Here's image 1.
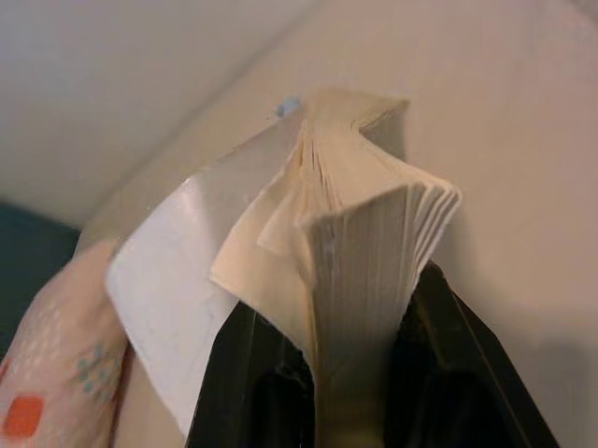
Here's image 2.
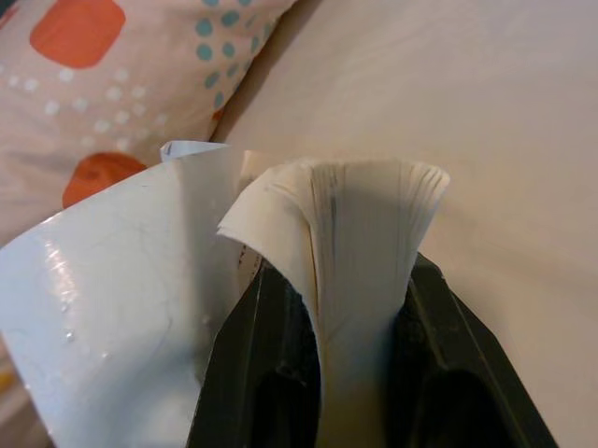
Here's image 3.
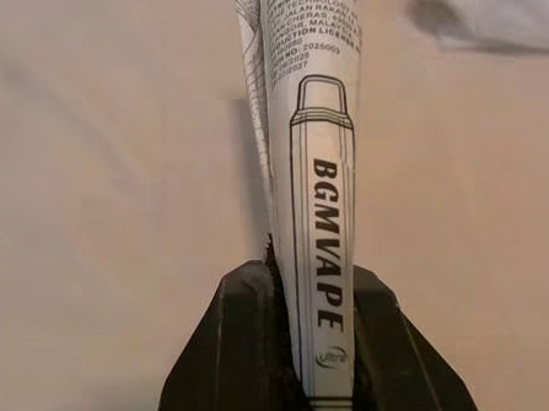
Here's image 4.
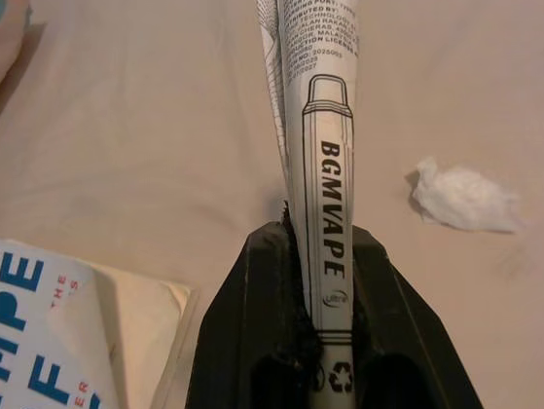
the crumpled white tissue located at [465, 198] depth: 26.4cm
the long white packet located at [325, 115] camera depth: 7.1cm
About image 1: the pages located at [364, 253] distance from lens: 6.2cm
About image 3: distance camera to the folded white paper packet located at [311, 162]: 7.2cm
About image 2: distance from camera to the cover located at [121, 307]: 7.7cm
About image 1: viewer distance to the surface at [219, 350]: 6.2cm
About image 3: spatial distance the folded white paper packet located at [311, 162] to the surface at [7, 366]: 9.4cm
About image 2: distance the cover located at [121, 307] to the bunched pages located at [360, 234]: 5.0cm
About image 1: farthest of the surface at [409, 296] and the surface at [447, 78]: The surface at [447, 78]
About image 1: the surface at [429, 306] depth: 6.4cm
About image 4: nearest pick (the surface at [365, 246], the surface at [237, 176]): The surface at [365, 246]
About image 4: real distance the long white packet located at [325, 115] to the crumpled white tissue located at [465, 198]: 22.6cm
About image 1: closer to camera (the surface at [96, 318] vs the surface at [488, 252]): The surface at [488, 252]
